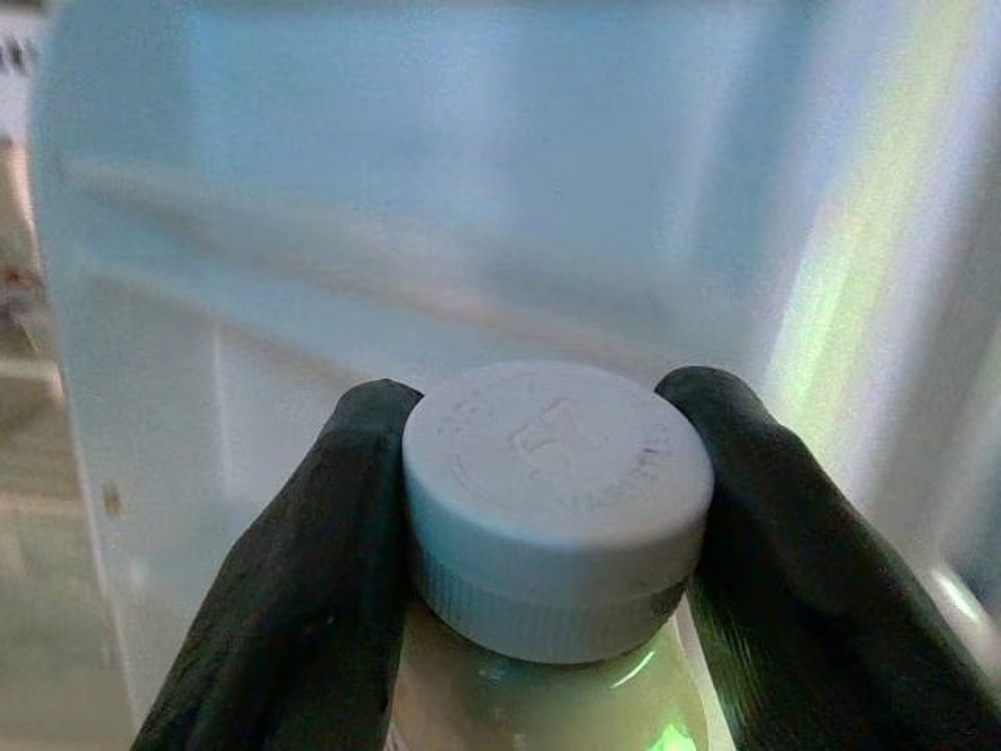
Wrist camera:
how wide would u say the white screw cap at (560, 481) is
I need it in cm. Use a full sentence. In reality, the white screw cap at (560, 481) is 3.2 centimetres wide.
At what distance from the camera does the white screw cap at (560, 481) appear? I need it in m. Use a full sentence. The distance between the lens and the white screw cap at (560, 481) is 0.069 metres.
